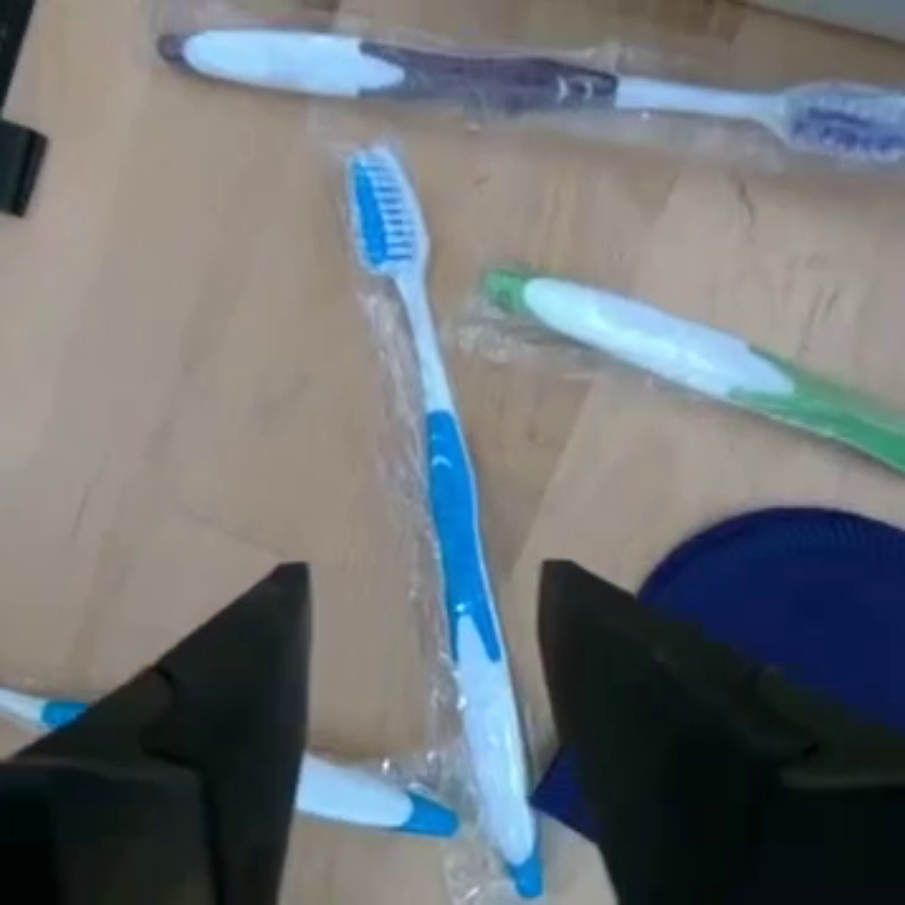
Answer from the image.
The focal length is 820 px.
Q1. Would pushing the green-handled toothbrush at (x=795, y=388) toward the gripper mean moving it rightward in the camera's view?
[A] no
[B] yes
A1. [A] no

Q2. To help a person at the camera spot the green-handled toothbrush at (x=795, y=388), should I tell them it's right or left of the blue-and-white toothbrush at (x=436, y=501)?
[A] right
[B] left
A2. [A] right

